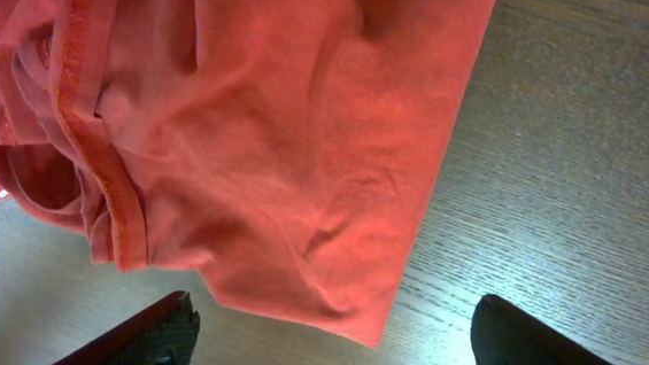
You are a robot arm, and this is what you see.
* **camera range to the shirt at pixel (279, 119):** 157 mm
* **camera range to the surface at (441, 265):** 205 mm
* **camera range to the surface at (491, 26):** 154 mm
* **camera range to the surface at (174, 305):** 85 mm
* **camera range to the surface at (203, 60):** 146 mm
